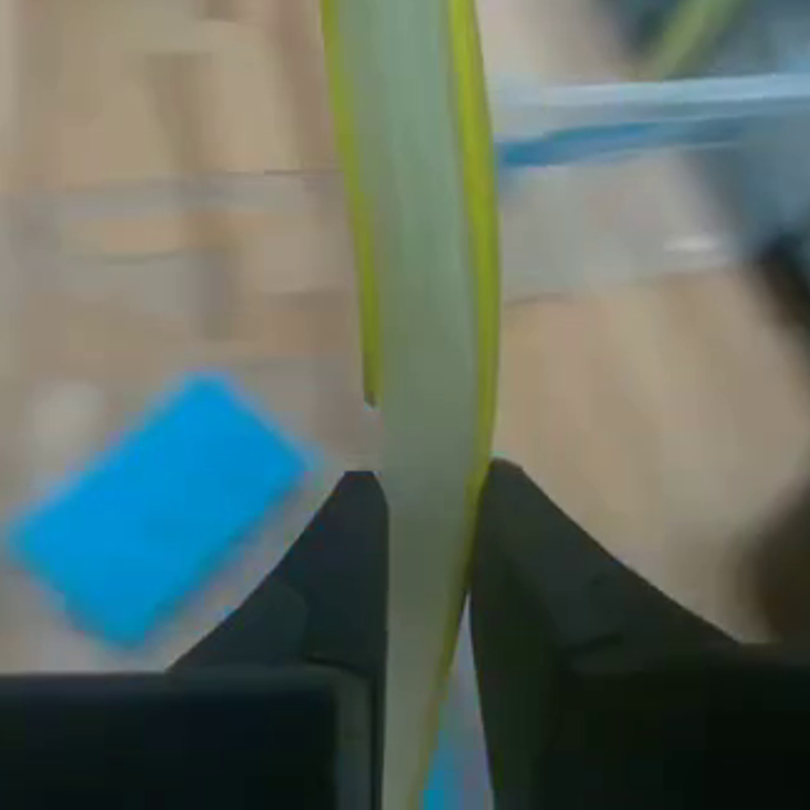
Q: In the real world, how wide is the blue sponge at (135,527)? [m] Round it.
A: About 0.06 m
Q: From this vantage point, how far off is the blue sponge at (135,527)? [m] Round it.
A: About 0.30 m
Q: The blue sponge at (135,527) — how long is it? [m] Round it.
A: About 0.10 m
